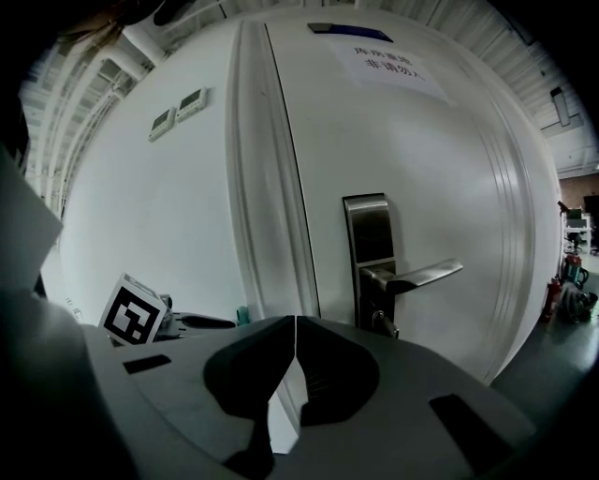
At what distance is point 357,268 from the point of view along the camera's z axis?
0.679 ft

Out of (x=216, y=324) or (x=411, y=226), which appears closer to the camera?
(x=216, y=324)

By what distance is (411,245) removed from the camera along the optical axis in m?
0.21

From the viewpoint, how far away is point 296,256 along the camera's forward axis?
22.1cm

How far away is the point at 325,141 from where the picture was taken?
0.21 metres

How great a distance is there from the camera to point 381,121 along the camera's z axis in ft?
0.65

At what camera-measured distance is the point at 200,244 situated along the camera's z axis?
23.3 cm

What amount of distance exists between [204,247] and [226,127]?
21.7 centimetres

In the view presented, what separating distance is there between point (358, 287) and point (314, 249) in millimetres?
94

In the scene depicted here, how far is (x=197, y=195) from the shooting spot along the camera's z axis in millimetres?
229

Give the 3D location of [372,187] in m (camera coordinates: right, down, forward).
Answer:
(0.122, -0.090, 0.209)

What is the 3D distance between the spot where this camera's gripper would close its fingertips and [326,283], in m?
0.13

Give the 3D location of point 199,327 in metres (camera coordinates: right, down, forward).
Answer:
(-0.141, 0.123, 0.160)

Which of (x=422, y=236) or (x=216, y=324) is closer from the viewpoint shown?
(x=216, y=324)

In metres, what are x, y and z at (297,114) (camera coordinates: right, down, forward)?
(-0.003, -0.231, 0.208)

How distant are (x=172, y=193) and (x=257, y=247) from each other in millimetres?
235

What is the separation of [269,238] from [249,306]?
111 millimetres

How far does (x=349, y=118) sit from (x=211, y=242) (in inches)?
13.32

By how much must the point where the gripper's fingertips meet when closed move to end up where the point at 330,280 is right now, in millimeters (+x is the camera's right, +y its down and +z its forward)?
(59, 11, 116)

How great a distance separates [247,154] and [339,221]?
0.18m

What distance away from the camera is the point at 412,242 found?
0.21 meters

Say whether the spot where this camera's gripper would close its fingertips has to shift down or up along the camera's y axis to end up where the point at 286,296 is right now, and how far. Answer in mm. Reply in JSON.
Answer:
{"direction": "down", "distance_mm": 35}

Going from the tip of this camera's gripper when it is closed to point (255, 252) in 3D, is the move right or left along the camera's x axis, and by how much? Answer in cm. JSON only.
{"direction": "left", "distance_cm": 5.8}

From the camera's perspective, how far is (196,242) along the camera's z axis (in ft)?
0.77

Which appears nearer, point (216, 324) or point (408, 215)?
point (216, 324)
